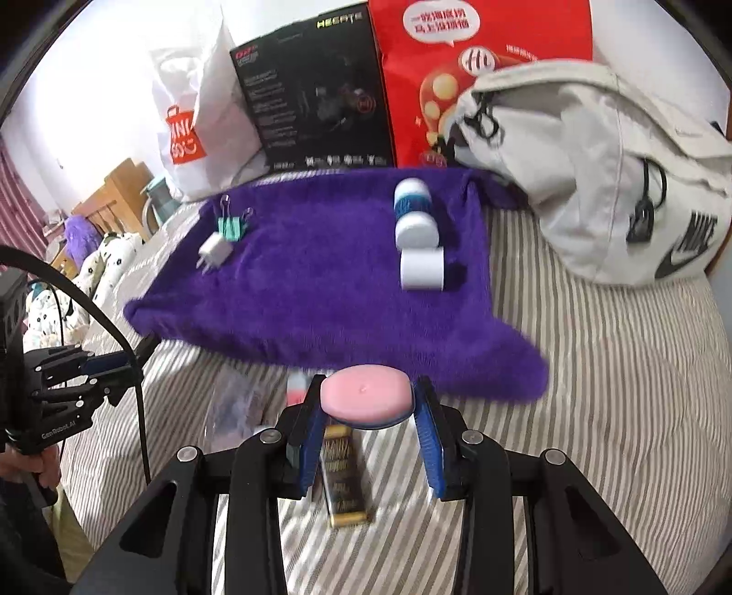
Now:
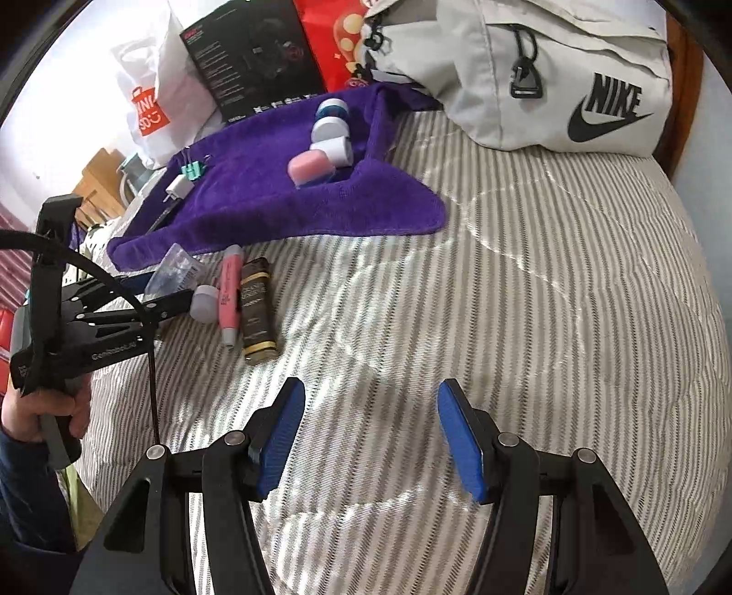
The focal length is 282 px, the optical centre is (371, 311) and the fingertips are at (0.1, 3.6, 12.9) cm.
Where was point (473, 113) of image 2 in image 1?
[578, 244]
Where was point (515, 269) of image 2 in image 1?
[598, 438]
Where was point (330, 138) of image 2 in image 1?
[422, 248]
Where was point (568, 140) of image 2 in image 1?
[652, 279]
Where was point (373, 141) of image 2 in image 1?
[474, 266]
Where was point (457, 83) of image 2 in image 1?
[564, 199]
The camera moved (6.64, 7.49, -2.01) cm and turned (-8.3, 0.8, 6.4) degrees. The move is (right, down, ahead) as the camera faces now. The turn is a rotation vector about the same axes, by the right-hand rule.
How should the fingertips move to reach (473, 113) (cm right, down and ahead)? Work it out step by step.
Match in image 1: (578, 244)
Lens distortion: too large to triangulate
Depth by eye ≈ 19.0 cm
Right of the camera ≈ 8.9 cm
Down from the camera ≈ -17.3 cm
Offset = (right, down, depth) - fingertips = (8.9, -17.3, 19.0) - (0.1, 3.6, 12.9) = (8.8, -20.9, 6.1) cm
Would closing now pinch that exact spot? no
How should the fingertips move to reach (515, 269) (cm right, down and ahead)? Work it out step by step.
Match in image 1: (598, 438)
Lens distortion: too large to triangulate
Depth by eye ≈ 15.9 cm
Right of the camera ≈ 9.0 cm
Down from the camera ≈ -2.7 cm
Offset = (right, down, depth) - fingertips = (9.0, -2.7, 15.9) - (0.1, 3.6, 12.9) = (8.9, -6.3, 3.0) cm
Would closing now pinch that exact spot? no
